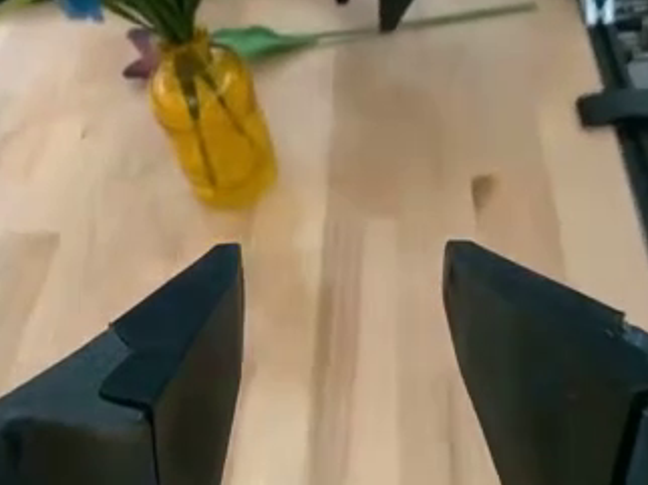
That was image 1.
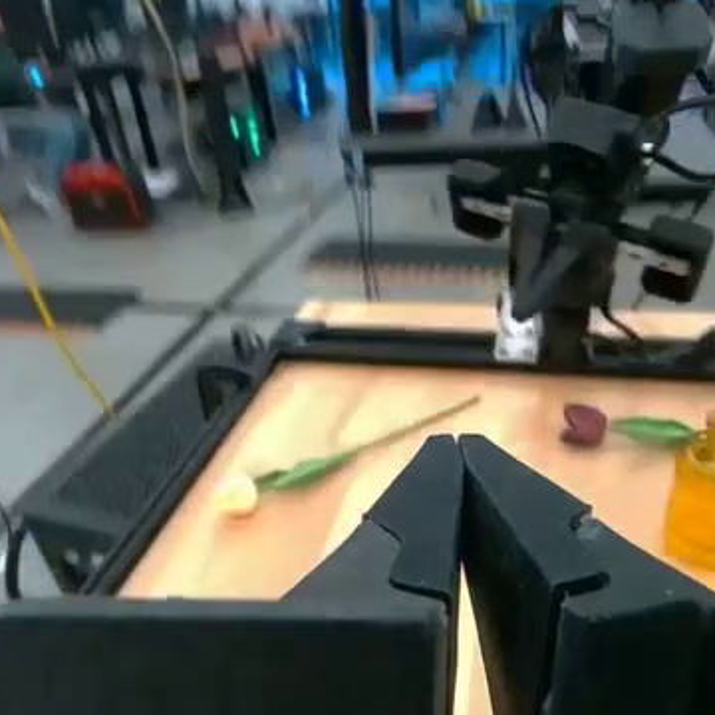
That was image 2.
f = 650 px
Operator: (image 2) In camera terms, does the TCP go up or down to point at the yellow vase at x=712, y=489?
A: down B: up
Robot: A
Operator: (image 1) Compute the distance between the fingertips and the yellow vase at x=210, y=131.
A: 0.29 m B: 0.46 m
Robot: A
